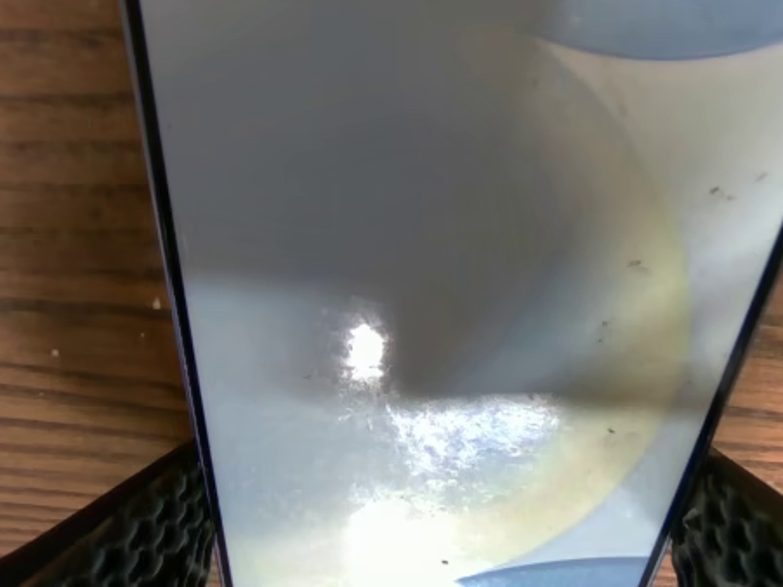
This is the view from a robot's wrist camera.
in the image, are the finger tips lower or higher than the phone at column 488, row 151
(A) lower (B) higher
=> (A) lower
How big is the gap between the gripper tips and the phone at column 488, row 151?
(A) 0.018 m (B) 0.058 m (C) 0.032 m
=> (B) 0.058 m
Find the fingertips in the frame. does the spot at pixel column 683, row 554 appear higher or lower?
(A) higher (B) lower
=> (B) lower
